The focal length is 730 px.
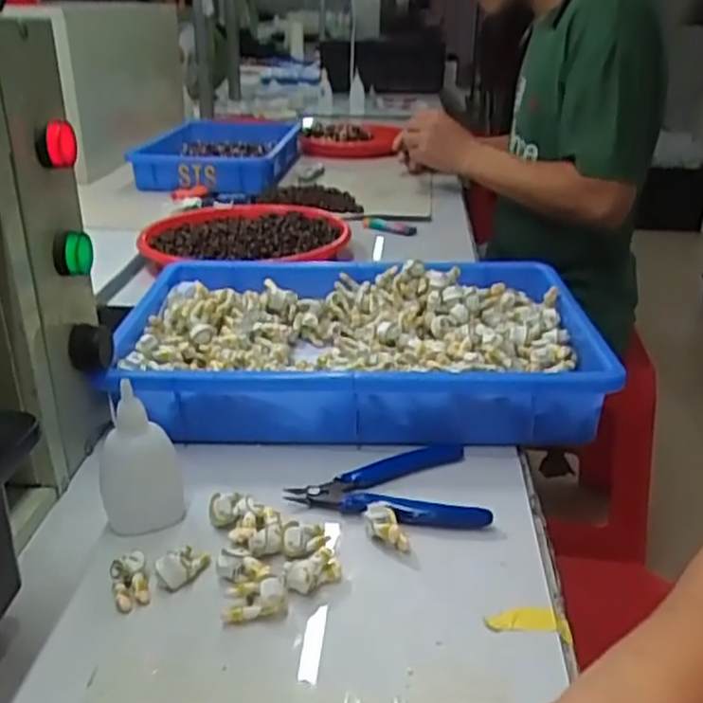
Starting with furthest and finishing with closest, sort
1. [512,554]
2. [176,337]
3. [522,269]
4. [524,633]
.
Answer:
[522,269]
[176,337]
[512,554]
[524,633]

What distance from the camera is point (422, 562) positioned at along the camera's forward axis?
16.22 inches

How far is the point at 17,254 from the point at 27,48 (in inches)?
4.51

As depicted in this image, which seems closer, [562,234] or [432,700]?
[432,700]

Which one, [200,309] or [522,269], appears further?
[522,269]

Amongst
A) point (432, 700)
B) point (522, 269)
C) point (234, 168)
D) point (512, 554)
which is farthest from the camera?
point (234, 168)

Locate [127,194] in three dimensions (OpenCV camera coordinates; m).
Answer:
(-0.377, -0.264, 1.227)

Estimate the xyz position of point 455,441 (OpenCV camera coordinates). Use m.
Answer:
(0.074, 0.065, 0.522)

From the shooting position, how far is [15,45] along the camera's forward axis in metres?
0.393

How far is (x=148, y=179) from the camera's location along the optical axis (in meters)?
1.201

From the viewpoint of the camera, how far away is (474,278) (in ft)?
2.262

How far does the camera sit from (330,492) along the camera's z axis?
467 mm

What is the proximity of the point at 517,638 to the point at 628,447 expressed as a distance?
110.3cm

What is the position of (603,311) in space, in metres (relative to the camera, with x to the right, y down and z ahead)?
(0.434, -0.069, 1.259)

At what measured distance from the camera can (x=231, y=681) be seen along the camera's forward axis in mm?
340

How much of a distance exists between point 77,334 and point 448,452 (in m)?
0.260

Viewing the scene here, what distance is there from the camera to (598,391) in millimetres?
489

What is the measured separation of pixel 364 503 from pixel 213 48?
168.3 centimetres

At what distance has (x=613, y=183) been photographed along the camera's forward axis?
1.044 m

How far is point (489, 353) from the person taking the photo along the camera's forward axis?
0.532m

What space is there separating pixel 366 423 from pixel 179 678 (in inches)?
8.77

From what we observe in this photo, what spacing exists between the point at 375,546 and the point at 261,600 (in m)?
0.078

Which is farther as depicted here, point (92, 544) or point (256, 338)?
point (256, 338)
